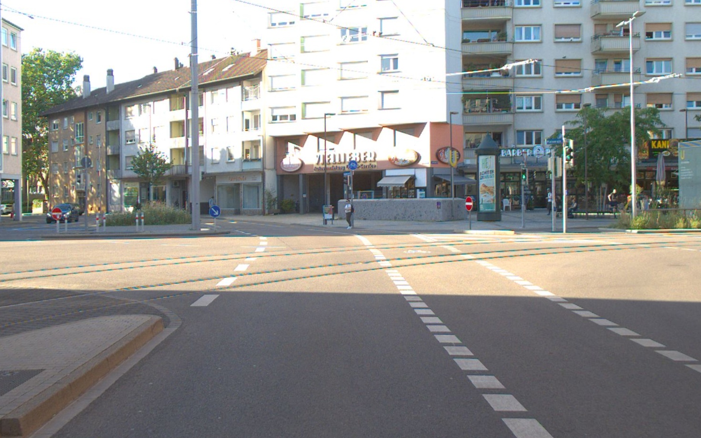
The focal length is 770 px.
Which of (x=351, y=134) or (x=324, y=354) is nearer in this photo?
(x=324, y=354)

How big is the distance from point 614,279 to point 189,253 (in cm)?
1204

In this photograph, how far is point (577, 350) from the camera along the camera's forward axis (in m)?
8.11

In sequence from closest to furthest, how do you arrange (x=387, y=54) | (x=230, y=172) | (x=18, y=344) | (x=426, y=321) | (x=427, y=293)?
(x=18, y=344)
(x=426, y=321)
(x=427, y=293)
(x=387, y=54)
(x=230, y=172)

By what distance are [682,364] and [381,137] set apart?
55.9m

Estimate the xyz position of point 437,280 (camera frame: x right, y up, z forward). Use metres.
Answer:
(1.62, -1.09, 14.42)

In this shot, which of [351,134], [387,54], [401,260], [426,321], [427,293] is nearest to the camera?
[426,321]

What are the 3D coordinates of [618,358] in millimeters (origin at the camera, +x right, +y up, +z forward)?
(2661, -1316, 7741)

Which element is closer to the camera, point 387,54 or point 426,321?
point 426,321

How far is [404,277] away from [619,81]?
52821 millimetres

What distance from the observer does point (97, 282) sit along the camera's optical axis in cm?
1425

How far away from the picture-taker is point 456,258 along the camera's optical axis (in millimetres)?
19317

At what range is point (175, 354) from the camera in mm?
7439

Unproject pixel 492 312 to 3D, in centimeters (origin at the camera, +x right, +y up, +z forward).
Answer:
(198, -124, 1077)

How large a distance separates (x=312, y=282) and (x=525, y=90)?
52925 mm

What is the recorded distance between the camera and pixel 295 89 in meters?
69.0

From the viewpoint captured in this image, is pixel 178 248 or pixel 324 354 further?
pixel 178 248

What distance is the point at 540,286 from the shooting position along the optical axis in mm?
13634

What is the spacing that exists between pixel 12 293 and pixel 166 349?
6162mm

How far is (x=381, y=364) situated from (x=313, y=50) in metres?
61.0

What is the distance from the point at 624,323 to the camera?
9907 mm

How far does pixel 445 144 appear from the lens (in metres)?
60.9

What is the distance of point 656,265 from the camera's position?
17.3 meters
